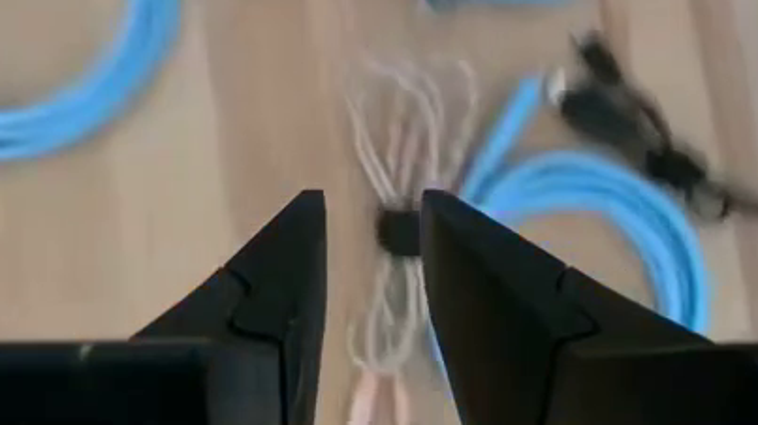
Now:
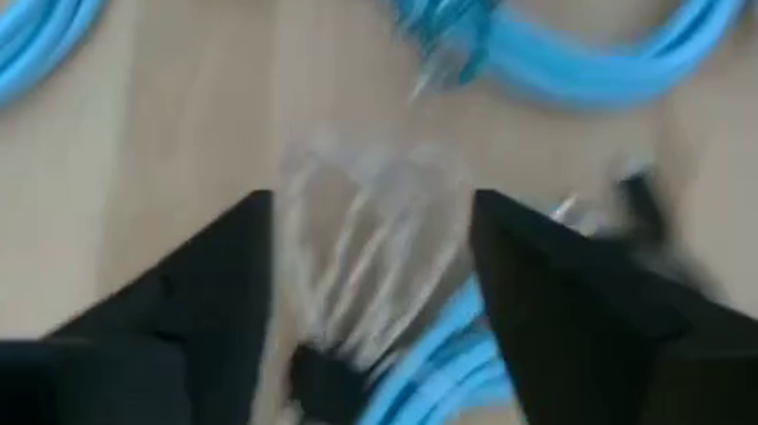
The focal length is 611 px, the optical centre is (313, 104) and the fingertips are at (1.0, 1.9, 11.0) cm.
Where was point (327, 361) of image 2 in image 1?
[402, 214]
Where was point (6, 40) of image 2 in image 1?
[124, 55]
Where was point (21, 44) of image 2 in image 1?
[132, 57]
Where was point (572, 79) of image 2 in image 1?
out of view
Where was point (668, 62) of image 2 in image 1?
out of view
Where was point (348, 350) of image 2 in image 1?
[415, 204]
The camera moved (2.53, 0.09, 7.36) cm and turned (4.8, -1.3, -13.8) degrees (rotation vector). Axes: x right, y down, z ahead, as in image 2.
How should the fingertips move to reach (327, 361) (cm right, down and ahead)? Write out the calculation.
Match in image 1: (402, 214)
Lens distortion: small
With the camera's turn undone = (402, 214) rotated by (-4.8, 1.3, 13.8) degrees = (382, 288)
Shift in y = 288 − 361 = -73 px
Pixels from centre = 288 − 104 = 184 px
Depth = (focal length × move down − pixels from centre × move ahead) / shift = (611 × 0.09 − 184 × 7.36) / (-73) = (54.99 − 1354.24) / (-73) = -1299.25 / (-73) = 17.8 cm
Right of the camera = (x − centre x) × depth / focal length = (327 − 313) × 17.8 / 611 = 0.4 cm
Down from the camera = (y − centre y) × depth / focal length = (361 − 104) × 17.8 / 611 = 7.5 cm
From the fingertips = (right, down, depth) − fingertips = (0.4, 7.5, 17.8) − (1.0, 1.9, 11.0) = (-0.6, 5.6, 6.8) cm
If I closed now, would that point be between the fingertips? no
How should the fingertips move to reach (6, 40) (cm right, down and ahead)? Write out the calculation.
Match in image 1: (124, 55)
Lens distortion: small
With the camera's turn undone = (124, 55) rotated by (-4.8, 1.3, 13.8) degrees = (151, 65)
Shift in x = 151 − 6 = 145 px
Pixels from centre = 151 − 313 = -162 px
Depth = (focal length × move right − pixels from centre × move ahead) / shift = (611 × 2.53 − (-162) × 7.36) / 145 = (1545.83 − (-1192.32)) / 145 = 2738.15 / 145 = 18.9 cm
Right of the camera = (x − centre x) × depth / focal length = (6 − 313) × 18.9 / 611 = -9.5 cm
Down from the camera = (y − centre y) × depth / focal length = (40 − 104) × 18.9 / 611 = -2.0 cm
From the fingertips = (right, down, depth) − fingertips = (-9.5, -2.0, 18.9) − (1.0, 1.9, 11.0) = (-10.5, -3.9, 7.9) cm
If I closed now, would that point be between the fingertips? no
